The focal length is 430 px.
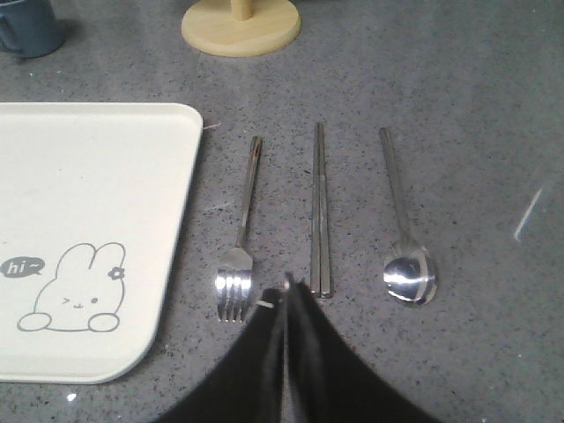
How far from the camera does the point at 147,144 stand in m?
0.41

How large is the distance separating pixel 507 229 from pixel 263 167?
20.1cm

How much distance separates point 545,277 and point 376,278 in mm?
117

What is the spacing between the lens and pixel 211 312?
29.5 centimetres

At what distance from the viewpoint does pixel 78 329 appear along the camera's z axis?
28.8cm

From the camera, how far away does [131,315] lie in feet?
0.96

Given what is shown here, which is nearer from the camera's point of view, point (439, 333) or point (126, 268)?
point (439, 333)

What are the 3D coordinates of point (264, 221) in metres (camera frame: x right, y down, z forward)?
(-0.011, 0.016, 0.345)

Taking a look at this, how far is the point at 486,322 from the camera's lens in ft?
0.94

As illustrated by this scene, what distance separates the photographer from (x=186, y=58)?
19.95 inches

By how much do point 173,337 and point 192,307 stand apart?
23 mm

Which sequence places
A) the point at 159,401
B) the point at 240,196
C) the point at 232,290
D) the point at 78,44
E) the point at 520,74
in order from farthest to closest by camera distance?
the point at 78,44 → the point at 520,74 → the point at 240,196 → the point at 232,290 → the point at 159,401

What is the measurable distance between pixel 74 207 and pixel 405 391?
0.927 feet

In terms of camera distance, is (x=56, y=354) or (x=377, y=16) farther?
(x=377, y=16)

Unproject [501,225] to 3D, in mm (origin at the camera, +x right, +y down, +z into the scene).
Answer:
(172, 18, 337)

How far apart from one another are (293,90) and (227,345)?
28.2 centimetres

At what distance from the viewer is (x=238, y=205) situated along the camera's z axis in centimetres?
35.7

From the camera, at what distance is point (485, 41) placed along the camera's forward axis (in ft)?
1.68

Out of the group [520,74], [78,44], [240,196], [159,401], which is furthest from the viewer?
[78,44]

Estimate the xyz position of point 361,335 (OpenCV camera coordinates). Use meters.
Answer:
(0.053, 0.087, 0.282)

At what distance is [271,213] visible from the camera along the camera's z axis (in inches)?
13.79

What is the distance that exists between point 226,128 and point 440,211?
210 mm

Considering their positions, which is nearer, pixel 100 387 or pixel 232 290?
pixel 100 387
